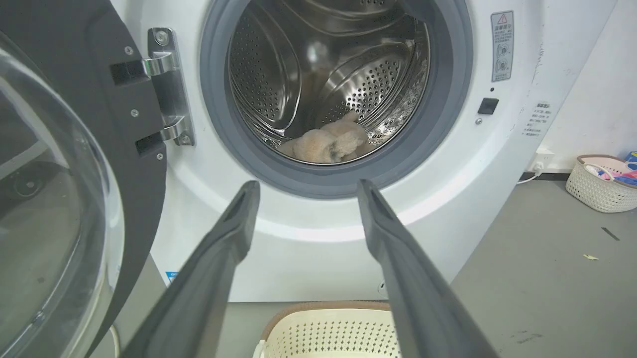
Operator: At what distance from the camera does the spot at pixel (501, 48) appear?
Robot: 282 mm
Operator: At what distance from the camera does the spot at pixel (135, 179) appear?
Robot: 256 mm
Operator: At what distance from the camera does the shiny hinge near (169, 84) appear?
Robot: 284 mm
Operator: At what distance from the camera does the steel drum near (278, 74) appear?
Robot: 637 mm
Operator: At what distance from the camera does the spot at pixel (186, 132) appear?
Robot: 319 mm
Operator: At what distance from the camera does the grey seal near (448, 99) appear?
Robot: 314 mm
